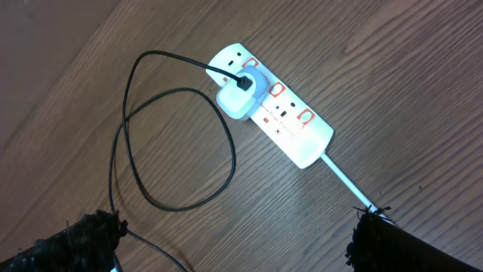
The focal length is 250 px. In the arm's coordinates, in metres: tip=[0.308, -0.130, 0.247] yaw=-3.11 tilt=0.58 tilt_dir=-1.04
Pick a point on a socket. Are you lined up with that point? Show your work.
Socket: at (275, 113)
Where the gripper would land: (294, 173)
Error right in the picture ≈ -0.021 m
Error up in the picture ≈ 0.080 m
Picture right, in the arm's axes = (cos(yaw), sin(yaw)) = (cos(-3.11), sin(-3.11)) = (-1.000, -0.032)
Picture up, in the arm's axes = (-sin(yaw), cos(yaw)) = (0.032, -1.000)
Move = error right · picture right + error up · picture up = -0.021 · (-1.000, -0.032) + 0.080 · (0.032, -1.000) = (0.024, -0.079) m
Target = tip + move = (0.308, -0.130) + (0.024, -0.079) = (0.332, -0.209) m
Distance to move = √(0.024² + (-0.079)²) = 0.083 m
Lined up (within 0.02 m)? 0.083 ≥ 0.02, so no
